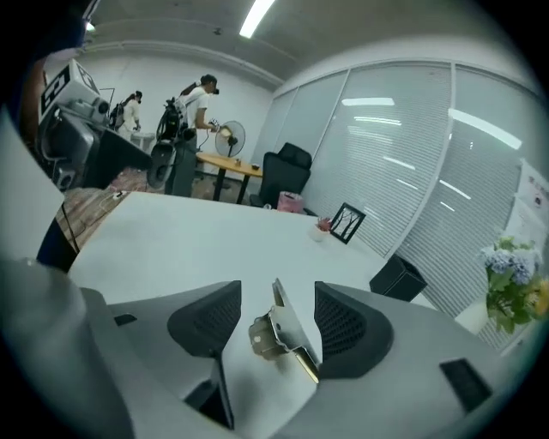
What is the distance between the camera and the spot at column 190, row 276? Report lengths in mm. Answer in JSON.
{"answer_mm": 170}

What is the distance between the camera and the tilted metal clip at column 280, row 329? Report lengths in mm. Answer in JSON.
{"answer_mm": 122}

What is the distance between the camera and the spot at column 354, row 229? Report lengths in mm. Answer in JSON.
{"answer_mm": 498}

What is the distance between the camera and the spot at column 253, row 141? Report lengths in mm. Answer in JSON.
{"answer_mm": 2870}

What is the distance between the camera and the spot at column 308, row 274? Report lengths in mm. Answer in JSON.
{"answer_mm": 274}

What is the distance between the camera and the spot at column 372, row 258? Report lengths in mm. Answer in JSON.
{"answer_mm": 480}

